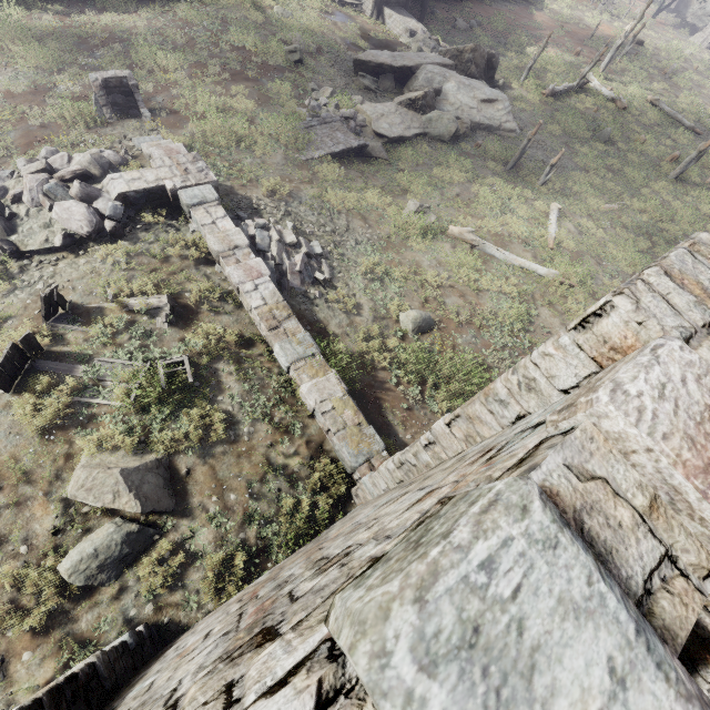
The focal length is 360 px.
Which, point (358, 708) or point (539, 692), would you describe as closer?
point (539, 692)

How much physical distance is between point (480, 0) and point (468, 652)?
178ft

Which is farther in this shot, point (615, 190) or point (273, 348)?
point (615, 190)

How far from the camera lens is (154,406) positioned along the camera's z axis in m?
6.96

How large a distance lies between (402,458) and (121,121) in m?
14.9

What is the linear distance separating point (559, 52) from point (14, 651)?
48.3 m

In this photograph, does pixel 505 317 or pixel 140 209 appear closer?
pixel 140 209

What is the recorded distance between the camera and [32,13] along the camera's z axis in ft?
54.0

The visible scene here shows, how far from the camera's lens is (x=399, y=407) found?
29.3 ft

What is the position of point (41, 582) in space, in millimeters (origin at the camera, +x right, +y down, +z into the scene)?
(-4597, 3344, 5207)

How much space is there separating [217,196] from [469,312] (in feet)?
26.4

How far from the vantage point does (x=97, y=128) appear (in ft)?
38.8

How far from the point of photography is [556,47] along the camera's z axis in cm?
3369

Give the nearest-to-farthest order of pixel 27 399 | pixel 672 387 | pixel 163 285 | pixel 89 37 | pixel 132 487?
pixel 672 387, pixel 132 487, pixel 27 399, pixel 163 285, pixel 89 37

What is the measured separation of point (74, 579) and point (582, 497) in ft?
22.4

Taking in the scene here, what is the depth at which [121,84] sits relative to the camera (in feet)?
39.5

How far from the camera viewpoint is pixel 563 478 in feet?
4.06

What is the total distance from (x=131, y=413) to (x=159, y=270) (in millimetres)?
3590

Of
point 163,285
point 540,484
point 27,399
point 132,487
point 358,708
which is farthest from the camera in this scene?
point 163,285

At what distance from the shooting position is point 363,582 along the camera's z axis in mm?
1012

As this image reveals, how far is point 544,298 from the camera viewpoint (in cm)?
1223

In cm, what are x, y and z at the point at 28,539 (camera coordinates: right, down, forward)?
(-507, 287, 551)

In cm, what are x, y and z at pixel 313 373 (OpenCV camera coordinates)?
(-90, 40, 769)
